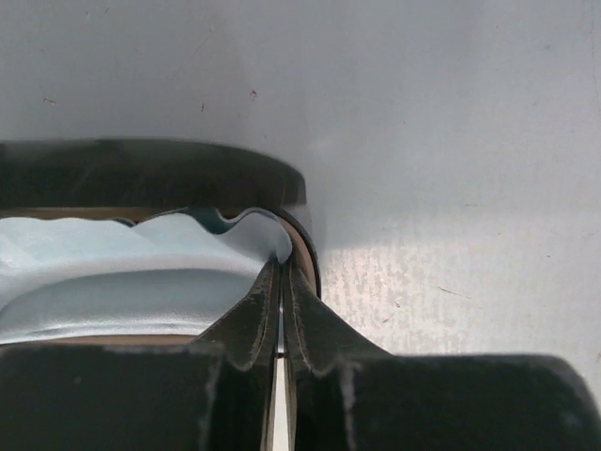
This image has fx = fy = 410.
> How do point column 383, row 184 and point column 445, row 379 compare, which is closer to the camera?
point column 445, row 379
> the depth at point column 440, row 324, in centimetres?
16 cm
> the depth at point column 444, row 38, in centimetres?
12 cm
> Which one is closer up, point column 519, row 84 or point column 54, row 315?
point column 519, row 84
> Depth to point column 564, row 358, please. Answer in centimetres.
16 cm
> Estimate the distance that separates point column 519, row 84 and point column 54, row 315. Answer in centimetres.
19 cm
